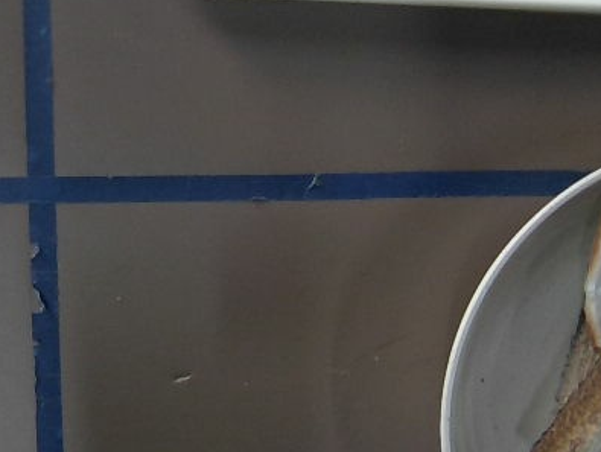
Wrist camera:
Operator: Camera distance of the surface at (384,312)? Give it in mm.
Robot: 272 millimeters
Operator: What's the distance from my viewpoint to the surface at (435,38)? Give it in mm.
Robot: 267 millimeters
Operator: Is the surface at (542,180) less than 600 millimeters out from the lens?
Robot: yes
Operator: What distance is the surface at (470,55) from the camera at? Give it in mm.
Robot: 269 millimeters
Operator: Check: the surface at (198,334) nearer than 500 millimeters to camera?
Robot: yes
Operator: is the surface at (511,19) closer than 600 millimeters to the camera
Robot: yes
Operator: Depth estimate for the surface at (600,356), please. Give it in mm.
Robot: 259 millimeters
